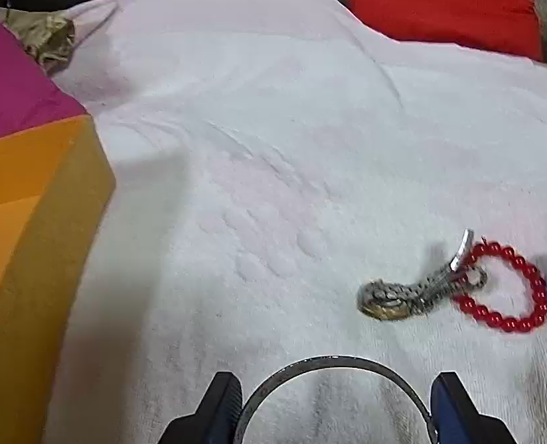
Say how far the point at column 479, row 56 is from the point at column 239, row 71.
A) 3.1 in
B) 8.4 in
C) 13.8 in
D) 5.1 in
C
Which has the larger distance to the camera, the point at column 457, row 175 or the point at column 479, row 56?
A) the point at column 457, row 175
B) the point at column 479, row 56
B
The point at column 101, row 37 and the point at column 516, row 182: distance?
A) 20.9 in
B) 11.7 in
A
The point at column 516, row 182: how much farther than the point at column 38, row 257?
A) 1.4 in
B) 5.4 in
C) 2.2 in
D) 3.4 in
D
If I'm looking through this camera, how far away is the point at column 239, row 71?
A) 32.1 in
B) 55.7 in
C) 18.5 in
C
